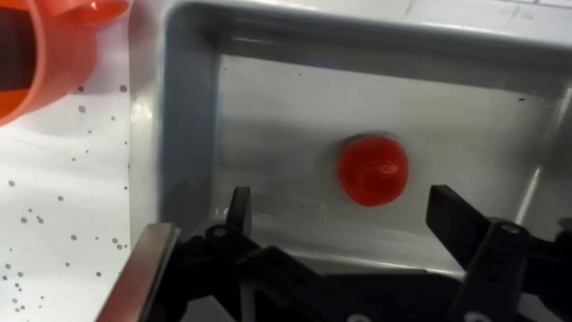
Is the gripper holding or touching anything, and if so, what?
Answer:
The gripper's jaws are open and it doesn't appear to be holding anything.
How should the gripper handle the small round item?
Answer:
Close the jaws gently around its sides, since it may be soft and could roll or bruise if squeezed hard.
Quick one: the surface at (x=234, y=19) nearer the lens than the surface at (x=324, y=130)?
Answer:
yep
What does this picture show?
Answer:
A black gripper is positioned over a gray metal basin with a round red object in it, next to an orange-red item on a white surface with dark speckles.
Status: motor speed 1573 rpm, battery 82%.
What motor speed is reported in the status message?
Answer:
The reported motor speed is 1573 rpm.
